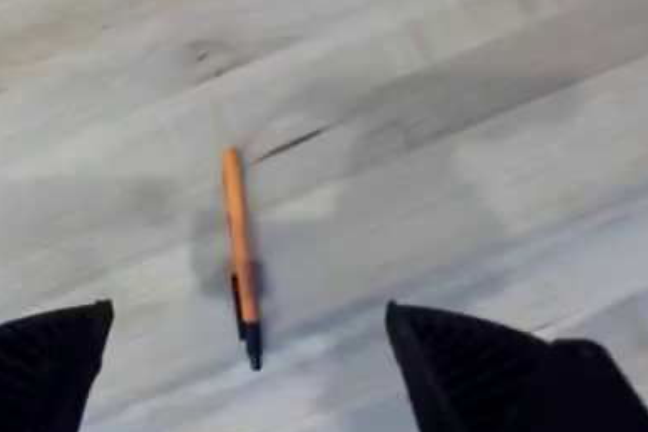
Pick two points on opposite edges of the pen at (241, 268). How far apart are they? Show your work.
True size ≈ 14.4 cm
Edge pixels: (227, 148), (253, 369)
Size in the image = √((253 - 227)² + (369 - 148)²) = 223 px
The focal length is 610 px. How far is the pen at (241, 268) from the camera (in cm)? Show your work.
Depth = focal length · true size / size in the image = 610 · 14.4 / 223 = 39.4 cm
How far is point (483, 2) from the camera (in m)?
0.38
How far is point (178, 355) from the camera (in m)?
0.41
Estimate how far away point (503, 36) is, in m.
0.39
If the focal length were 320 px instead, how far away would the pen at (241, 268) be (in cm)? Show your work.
Depth = focal length · true size / size in the image = 320 · 14.4 / 223 = 20.7 cm
